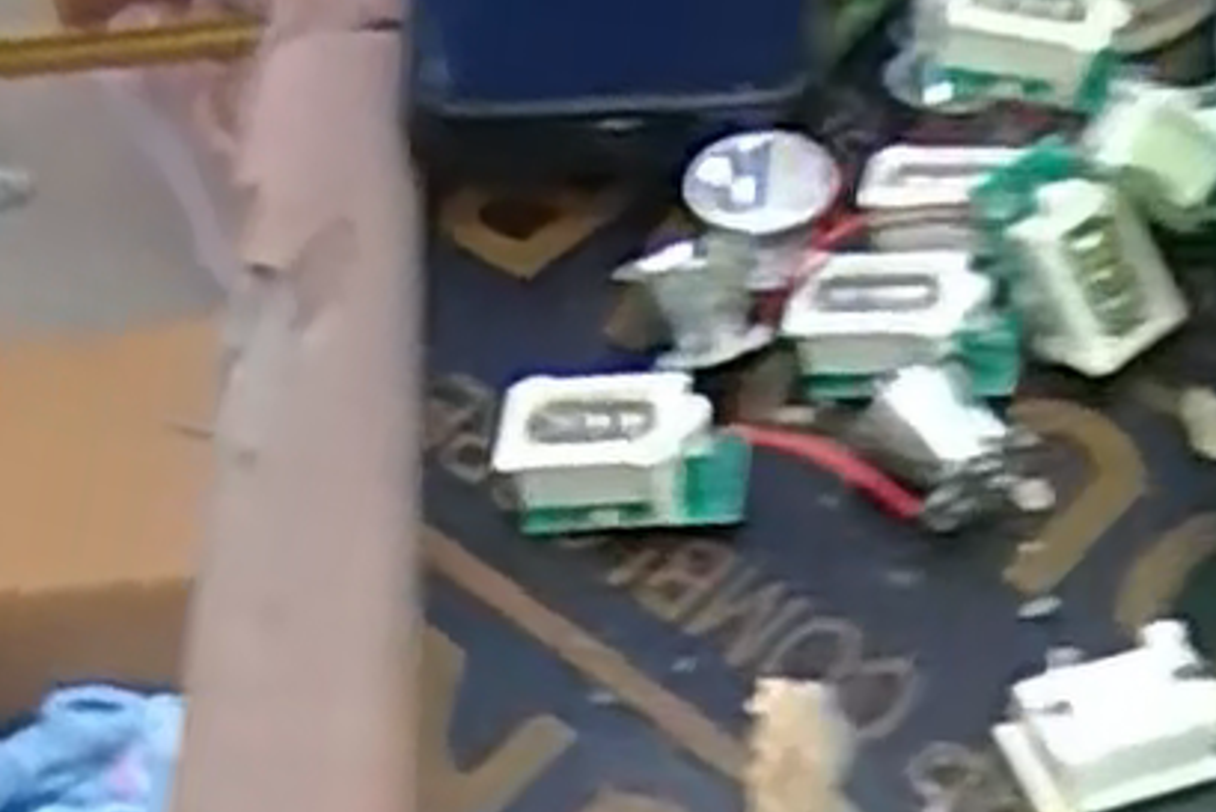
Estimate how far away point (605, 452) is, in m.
0.309
